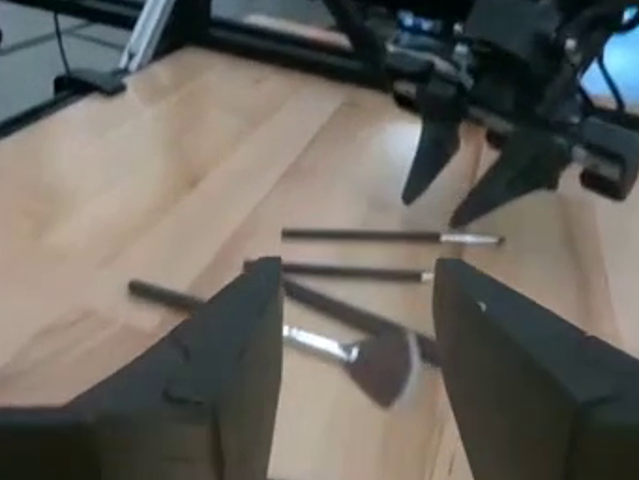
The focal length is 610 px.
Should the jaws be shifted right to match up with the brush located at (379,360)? yes
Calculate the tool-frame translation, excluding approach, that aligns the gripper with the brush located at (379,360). right: 2.5 cm, then down: 13.0 cm
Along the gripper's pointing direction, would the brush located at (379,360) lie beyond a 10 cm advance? yes
